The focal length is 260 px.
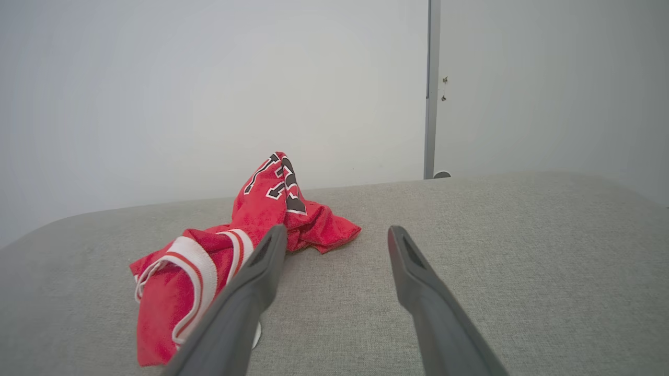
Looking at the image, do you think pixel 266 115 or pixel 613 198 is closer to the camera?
pixel 613 198

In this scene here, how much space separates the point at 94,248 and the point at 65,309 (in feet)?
0.43

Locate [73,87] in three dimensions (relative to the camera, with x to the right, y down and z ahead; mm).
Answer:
(-582, -225, 558)

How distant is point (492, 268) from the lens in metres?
0.23

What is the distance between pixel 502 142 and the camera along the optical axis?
582mm

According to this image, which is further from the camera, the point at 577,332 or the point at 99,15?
the point at 99,15

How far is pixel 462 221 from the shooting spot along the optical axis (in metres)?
0.29

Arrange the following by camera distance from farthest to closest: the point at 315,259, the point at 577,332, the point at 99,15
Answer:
the point at 99,15 → the point at 315,259 → the point at 577,332

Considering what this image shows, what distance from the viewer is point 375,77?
1.696 feet

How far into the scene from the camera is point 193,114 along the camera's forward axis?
0.57 m

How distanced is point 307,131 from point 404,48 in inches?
10.02

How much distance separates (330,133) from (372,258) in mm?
373

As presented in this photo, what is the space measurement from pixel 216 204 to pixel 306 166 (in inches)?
9.32

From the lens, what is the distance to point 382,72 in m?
0.51

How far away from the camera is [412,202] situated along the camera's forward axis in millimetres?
339

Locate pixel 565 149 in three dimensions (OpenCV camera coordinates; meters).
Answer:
(0.537, -0.087, 0.576)

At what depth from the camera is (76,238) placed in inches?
16.52

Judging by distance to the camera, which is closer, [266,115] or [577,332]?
[577,332]

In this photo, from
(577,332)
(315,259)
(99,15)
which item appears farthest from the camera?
(99,15)

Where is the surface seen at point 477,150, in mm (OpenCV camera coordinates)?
(339, -85, 596)

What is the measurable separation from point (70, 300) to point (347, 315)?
311 millimetres

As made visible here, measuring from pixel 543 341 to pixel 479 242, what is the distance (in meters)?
0.10

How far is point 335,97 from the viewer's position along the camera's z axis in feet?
1.77
